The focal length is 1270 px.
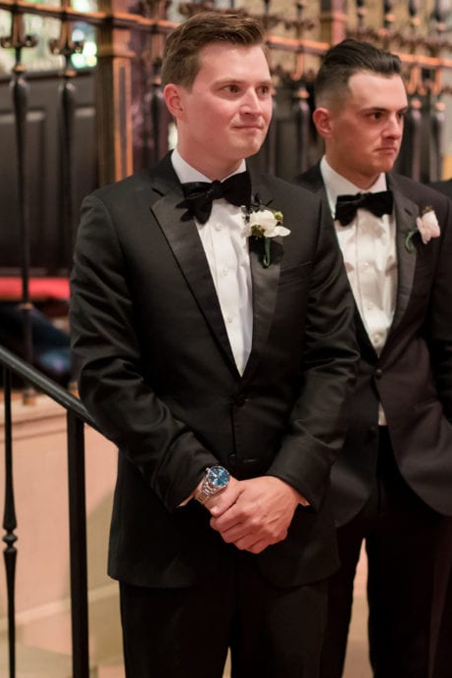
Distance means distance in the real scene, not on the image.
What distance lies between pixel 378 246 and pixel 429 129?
2.72 m

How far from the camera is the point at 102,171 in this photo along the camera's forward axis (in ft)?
12.3

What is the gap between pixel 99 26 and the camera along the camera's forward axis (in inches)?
145

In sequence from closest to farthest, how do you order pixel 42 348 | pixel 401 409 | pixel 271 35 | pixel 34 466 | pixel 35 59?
pixel 401 409
pixel 34 466
pixel 271 35
pixel 42 348
pixel 35 59

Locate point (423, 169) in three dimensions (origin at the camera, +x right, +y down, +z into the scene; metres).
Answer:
(0.91, -0.79, 5.91)

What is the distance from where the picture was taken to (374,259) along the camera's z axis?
2643 mm

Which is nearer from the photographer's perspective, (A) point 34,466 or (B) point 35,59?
(A) point 34,466

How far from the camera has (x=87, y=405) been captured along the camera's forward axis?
2152mm

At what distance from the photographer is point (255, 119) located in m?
2.17

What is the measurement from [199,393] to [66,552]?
5.07ft

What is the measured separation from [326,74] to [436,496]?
920 millimetres

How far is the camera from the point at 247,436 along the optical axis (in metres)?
2.16

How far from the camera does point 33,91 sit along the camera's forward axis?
6540mm

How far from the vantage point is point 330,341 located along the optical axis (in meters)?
2.28

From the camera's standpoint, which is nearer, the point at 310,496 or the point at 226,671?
the point at 310,496

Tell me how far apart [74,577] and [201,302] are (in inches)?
27.4

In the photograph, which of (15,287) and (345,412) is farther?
(15,287)

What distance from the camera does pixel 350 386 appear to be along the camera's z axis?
229cm

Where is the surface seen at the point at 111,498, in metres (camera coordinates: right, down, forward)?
(-0.33, 0.46, 3.67)

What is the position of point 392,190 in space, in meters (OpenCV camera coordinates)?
(0.35, -0.31, 2.70)

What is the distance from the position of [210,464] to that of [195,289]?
29cm

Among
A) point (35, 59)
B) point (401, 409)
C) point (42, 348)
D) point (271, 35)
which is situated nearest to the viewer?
point (401, 409)

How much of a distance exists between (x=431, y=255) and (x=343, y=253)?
20 cm
